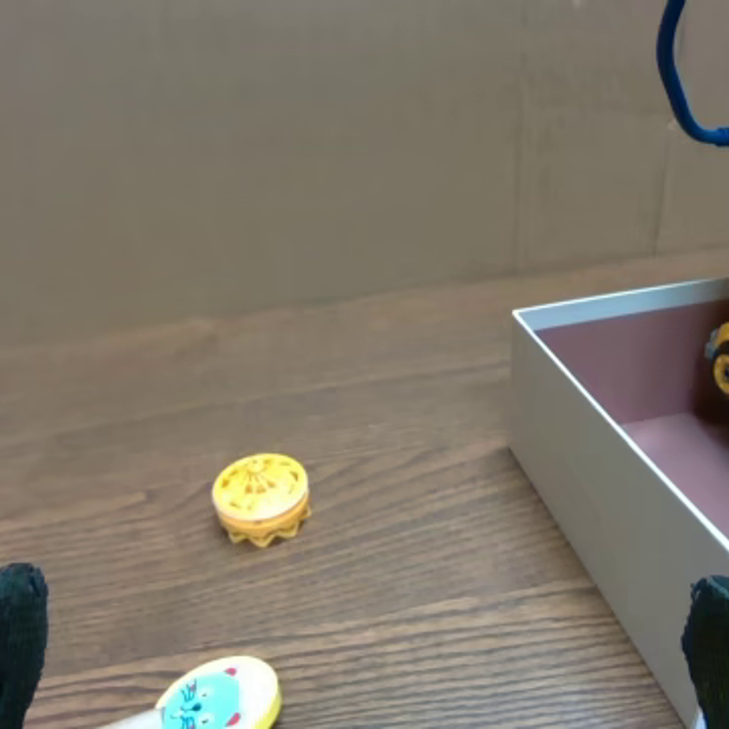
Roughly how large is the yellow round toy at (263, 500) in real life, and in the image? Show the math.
Actual size ≈ 4.9 cm
Edge pixels: (213, 500), (308, 500)
Size in pixels = 308 - 213 = 95 px
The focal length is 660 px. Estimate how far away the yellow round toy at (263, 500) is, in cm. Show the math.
Depth = focal length * actual size / size in pixels = 660 * 4.9 / 95 = 34.0 cm
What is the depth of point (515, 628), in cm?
28.7
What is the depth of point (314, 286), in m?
0.60
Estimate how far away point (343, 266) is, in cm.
60.0
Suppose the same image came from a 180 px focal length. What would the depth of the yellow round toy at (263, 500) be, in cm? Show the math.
Depth = focal length * actual size / size in pixels = 180 * 4.9 / 95 = 9.3 cm
